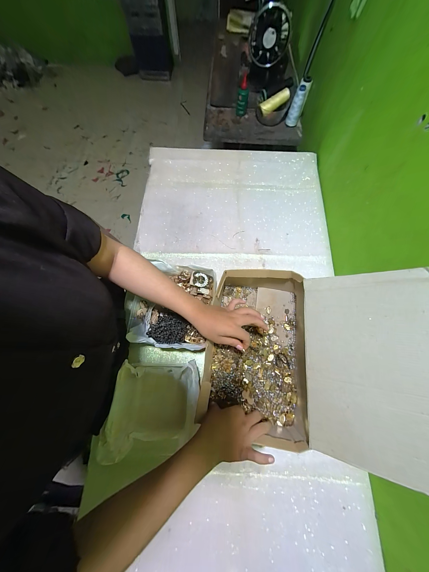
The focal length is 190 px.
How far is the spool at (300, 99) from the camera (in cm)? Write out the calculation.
Edge pixels: (307, 77), (289, 127)
Real span ~ 19.8 cm
Span in pixels = sqrt((307 - 289)**2 + (127 - 77)**2) = 53 px
Depth = focal length * real span / span in pixels = 190 * 19.8 / 53 = 71.0 cm
